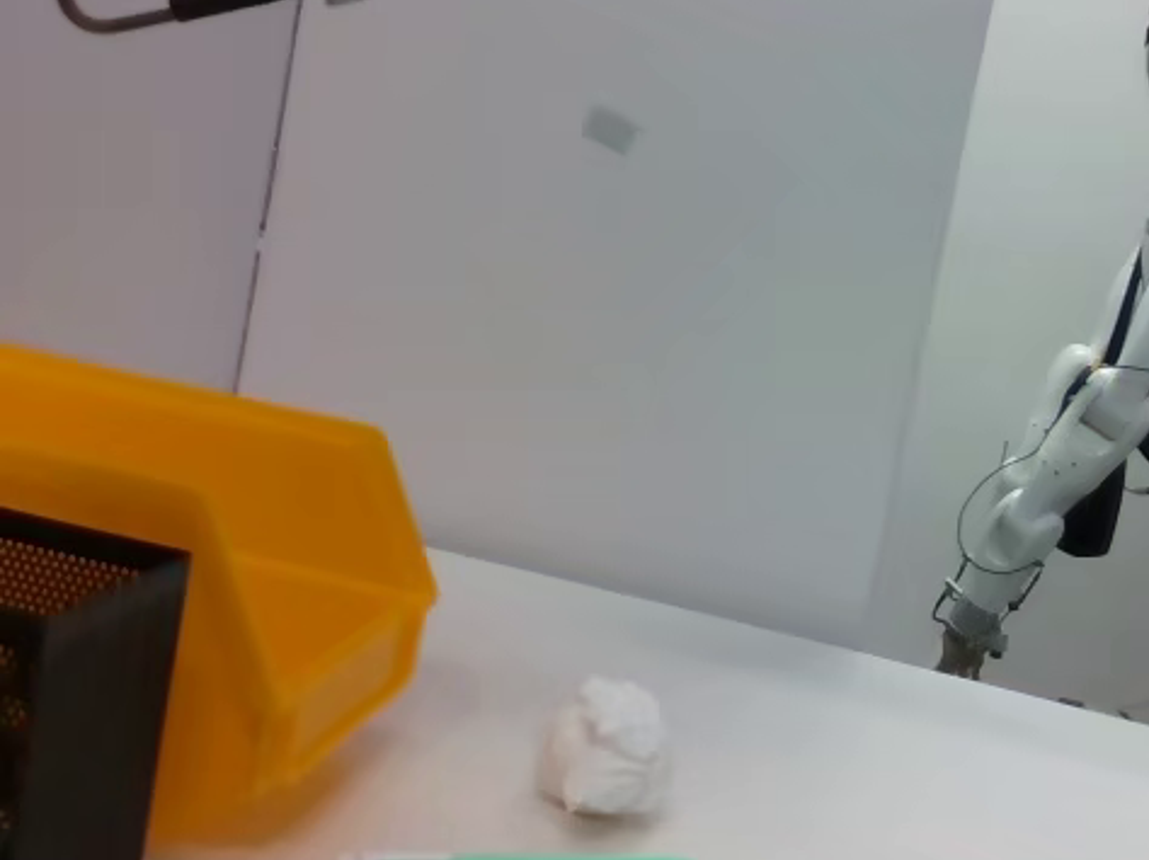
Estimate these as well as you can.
1. How wide does the hand have to open to take the paper ball at (607, 752)? No need to be exact.
4 centimeters
2. Find the distance between the yellow bin at (221, 589) and the camera. No need to be exact.
43 centimeters
3. How far is the paper ball at (607, 752) located from the yellow bin at (221, 589)? No need to be exact.
17 centimeters
4. Tell me the distance from the camera to the paper ball at (607, 752). No need to be exact.
54 centimeters
